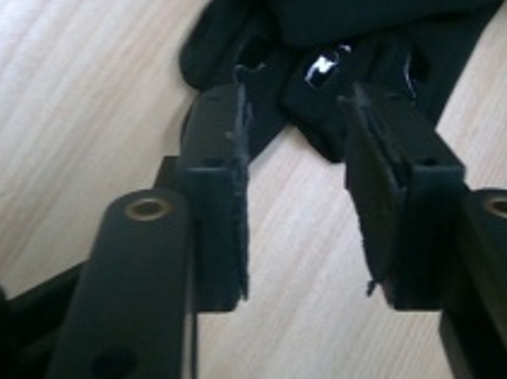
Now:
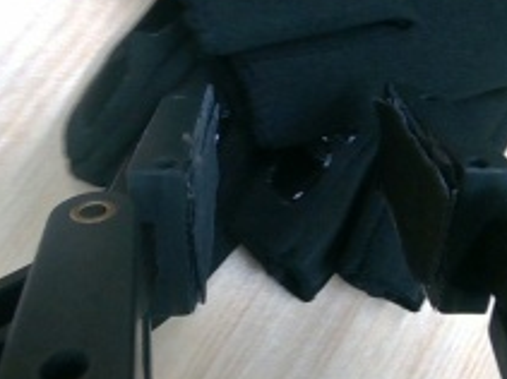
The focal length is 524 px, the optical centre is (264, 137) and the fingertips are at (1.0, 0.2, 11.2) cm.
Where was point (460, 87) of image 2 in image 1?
[411, 11]
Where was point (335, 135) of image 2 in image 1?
[338, 43]
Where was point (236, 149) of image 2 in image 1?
[278, 60]
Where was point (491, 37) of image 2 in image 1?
out of view
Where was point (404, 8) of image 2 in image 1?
out of view
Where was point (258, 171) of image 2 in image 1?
[294, 66]
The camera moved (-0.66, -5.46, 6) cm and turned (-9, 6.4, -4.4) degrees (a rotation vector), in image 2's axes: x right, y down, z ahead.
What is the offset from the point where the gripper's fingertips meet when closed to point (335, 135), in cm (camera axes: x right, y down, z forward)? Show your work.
In image 1: (338, 43)
Lens distortion: small
Without the rotation = (338, 43) rotated by (9, -6.4, 4.4) degrees = (291, -40)
Parallax in y = -40 − 135 = -175 px
Pixels from centre = -40 − 137 = -177 px
Depth = (focal length × move down − pixels from centre × move ahead) ÷ parallax = (524 × (-5.46) − (-177) × 6) ÷ (-175) = (-2861.04 − (-1062)) ÷ (-175) = -1799.04 ÷ (-175) = 10.3 cm
Right of the camera = (x − centre x) × depth ÷ focal length = (335 − 264) × 10.3 ÷ 524 = 1.4 cm
Down from the camera = (y − centre y) × depth ÷ focal length = (135 − 137) × 10.3 ÷ 524 = 0.0 cm
From the fingertips = (right, down, depth) − fingertips = (1.4, 0.0, 10.3) − (1.0, 0.2, 11.2) = (0.4, -0.2, -0.9) cm
If I closed now, would that point be between the fingertips? yes
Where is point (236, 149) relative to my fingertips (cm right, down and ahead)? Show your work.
In image 1: (278, 60)
Lens distortion: small
Without the rotation = (278, 60) rotated by (9, -6.4, 4.4) degrees = (228, -28)
Parallax in y = -28 − 149 = -177 px
Pixels from centre = -28 − 137 = -165 px
Depth = (focal length × move down − pixels from centre × move ahead) ÷ parallax = (524 × (-5.46) − (-165) × 6) ÷ (-177) = (-2861.04 − (-990)) ÷ (-177) = -1871.04 ÷ (-177) = 10.6 cm
Right of the camera = (x − centre x) × depth ÷ focal length = (236 − 264) × 10.6 ÷ 524 = -0.6 cm
Down from the camera = (y − centre y) × depth ÷ focal length = (149 − 137) × 10.6 ÷ 524 = 0.2 cm
From the fingertips = (right, down, depth) − fingertips = (-0.6, 0.2, 10.6) − (1.0, 0.2, 11.2) = (-1.6, 0.0, -0.6) cm
If I closed now, would that point be between the fingertips? yes
